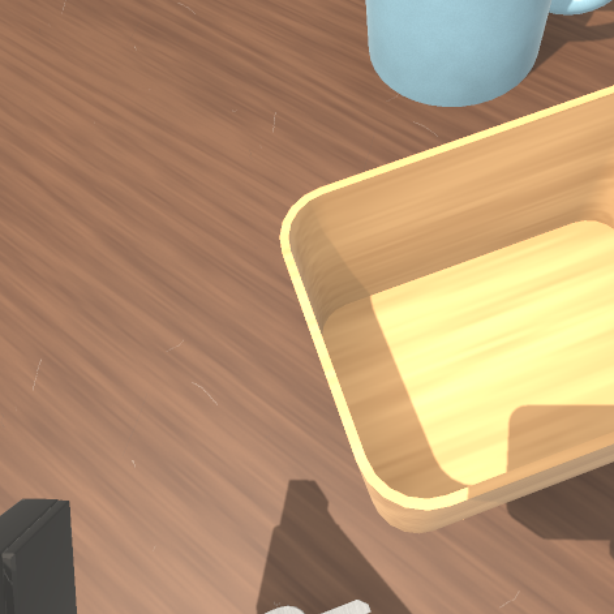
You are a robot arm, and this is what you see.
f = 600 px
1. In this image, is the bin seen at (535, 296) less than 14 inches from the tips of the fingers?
Yep
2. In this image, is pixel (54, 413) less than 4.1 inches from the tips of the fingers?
Nope
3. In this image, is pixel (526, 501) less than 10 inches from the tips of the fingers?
Yep
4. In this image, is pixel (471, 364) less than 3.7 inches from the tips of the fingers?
Nope
